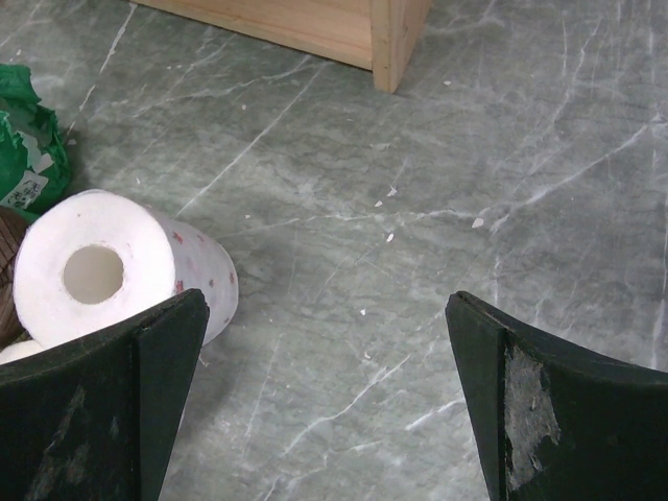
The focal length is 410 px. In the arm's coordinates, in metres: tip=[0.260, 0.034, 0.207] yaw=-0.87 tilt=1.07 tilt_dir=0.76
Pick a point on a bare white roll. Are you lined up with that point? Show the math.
Bare white roll: at (102, 258)
Spot straight below the gripper: (366, 310)
Error right in the picture: about -0.159 m
Error up in the picture: about 0.029 m
Picture right, in the arm's axes = (cos(yaw), sin(yaw)) = (cos(-0.87), sin(-0.87)) = (0.645, -0.764)
Picture up, in the arm's axes = (-sin(yaw), cos(yaw)) = (0.764, 0.645)
Move = error right * picture right + error up * picture up = -0.159 * (0.645, -0.764) + 0.029 * (0.764, 0.645) = (-0.080, 0.140) m
Goal = tip + move = (0.260, 0.034) + (-0.080, 0.140) = (0.180, 0.174) m
Length of the move = sqrt((-0.080)^2 + 0.140^2) = 0.161 m
Lined up (within 0.02 m)? 0.161 >= 0.02, so no
